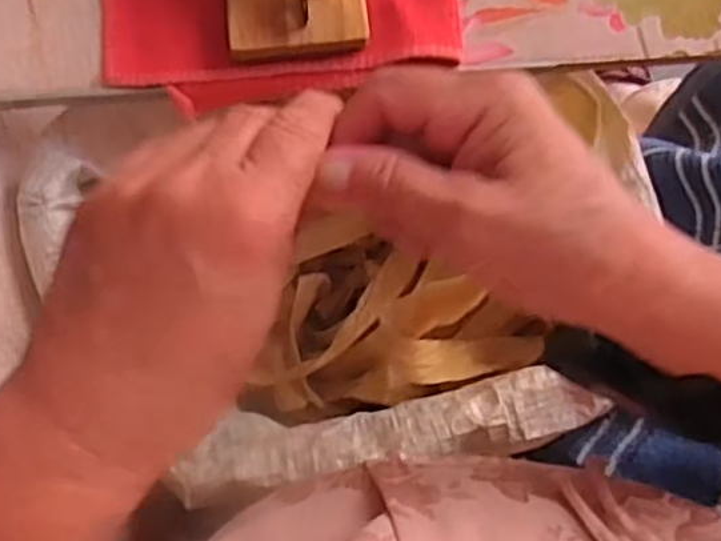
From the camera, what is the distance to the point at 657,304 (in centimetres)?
25.4

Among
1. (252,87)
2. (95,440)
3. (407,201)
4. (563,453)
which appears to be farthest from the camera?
(563,453)

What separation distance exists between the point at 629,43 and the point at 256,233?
0.22 metres

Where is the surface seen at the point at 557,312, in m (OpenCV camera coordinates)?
(0.061, 0.012, 0.257)

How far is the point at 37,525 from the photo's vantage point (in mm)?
226

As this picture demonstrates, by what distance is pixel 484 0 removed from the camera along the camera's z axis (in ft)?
1.18

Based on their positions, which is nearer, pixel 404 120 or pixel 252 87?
pixel 404 120

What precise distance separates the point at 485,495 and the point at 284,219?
5.06 inches

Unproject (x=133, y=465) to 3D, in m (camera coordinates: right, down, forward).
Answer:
(-0.065, 0.055, 0.234)

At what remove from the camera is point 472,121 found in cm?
25.4

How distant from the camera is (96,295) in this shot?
235 mm

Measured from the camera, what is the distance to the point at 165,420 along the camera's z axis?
23.5cm

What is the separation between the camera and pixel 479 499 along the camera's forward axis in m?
0.30

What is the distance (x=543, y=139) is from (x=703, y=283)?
6.8 centimetres

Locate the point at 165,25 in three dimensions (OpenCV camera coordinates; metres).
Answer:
(-0.087, -0.110, 0.347)

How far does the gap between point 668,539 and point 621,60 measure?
203 millimetres

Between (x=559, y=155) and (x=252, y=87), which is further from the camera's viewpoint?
(x=252, y=87)

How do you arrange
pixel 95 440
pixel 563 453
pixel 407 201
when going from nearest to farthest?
pixel 95 440 < pixel 407 201 < pixel 563 453

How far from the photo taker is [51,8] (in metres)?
0.35

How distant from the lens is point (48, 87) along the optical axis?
1.144 feet

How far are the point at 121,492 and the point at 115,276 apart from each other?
0.06 metres
